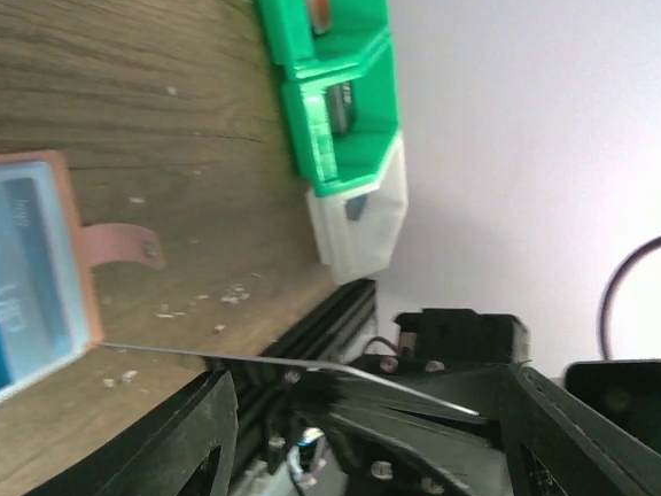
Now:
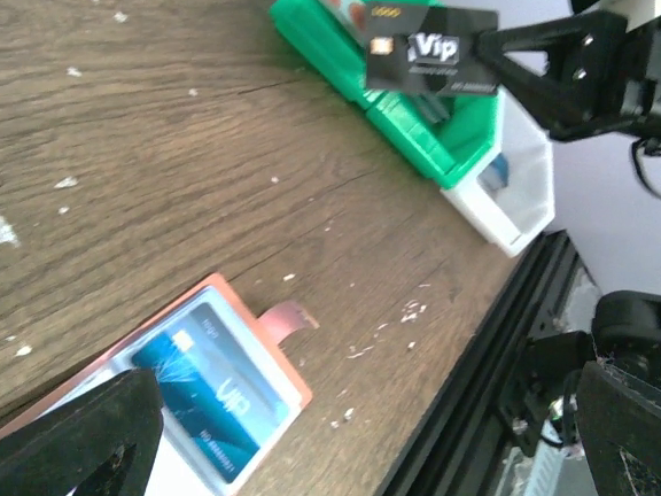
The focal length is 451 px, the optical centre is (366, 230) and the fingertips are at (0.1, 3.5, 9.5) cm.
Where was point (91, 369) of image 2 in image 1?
out of view
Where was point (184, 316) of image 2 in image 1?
out of view
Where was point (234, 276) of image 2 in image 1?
[78, 166]
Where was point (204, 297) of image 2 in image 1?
[32, 172]
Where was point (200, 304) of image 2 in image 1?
[22, 178]
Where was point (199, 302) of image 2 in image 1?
[22, 174]
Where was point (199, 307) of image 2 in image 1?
[19, 180]
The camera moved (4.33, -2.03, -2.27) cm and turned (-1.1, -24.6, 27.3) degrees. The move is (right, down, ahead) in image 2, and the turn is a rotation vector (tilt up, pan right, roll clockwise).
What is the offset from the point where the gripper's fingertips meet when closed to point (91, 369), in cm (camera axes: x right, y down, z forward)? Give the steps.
In image 1: out of view, so can't triangulate
Depth by eye: about 21.5 cm
Right of the camera: about -13.3 cm
Down from the camera: about 6.7 cm
From the fingertips = (right, down, depth) - fingertips = (-13.3, 6.7, 21.5) - (0.1, 3.5, 9.5) = (-13.4, 3.2, 12.0) cm
Between the fingers? no
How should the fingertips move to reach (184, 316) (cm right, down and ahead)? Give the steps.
In image 1: out of view, so can't triangulate
Depth by eye: about 25.2 cm
Right of the camera = (x - centre x) * depth / focal length = (184 - 366) * 25.2 / 451 = -10.2 cm
Down from the camera = (y - centre y) * depth / focal length = (316 - 230) * 25.2 / 451 = 4.8 cm
From the fingertips = (right, down, depth) - fingertips = (-10.2, 4.8, 25.2) - (0.1, 3.5, 9.5) = (-10.3, 1.3, 15.7) cm
Between the fingers? no
